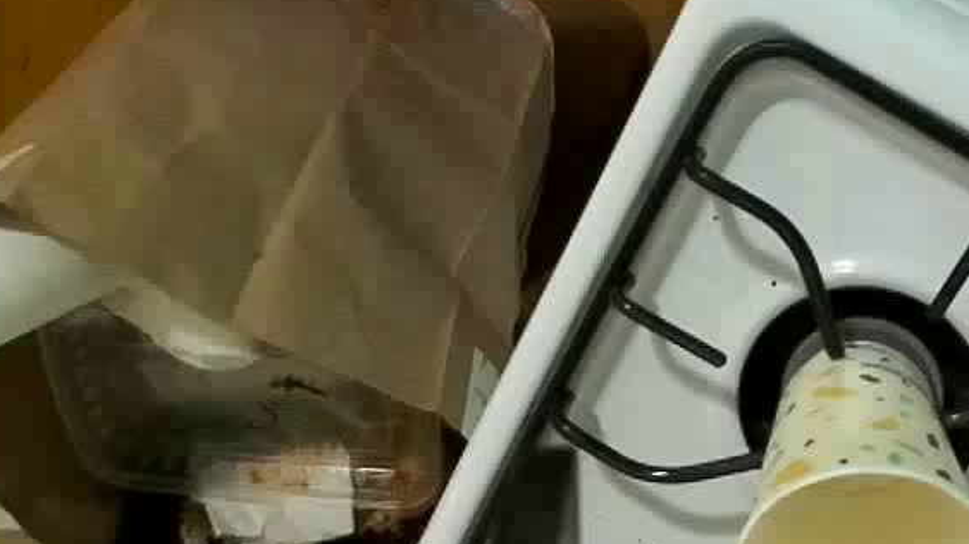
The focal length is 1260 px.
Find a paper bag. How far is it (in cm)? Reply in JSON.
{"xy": [279, 147], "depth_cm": 65.7}
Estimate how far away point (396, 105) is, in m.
0.705
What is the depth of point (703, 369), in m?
0.517
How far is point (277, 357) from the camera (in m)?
0.731
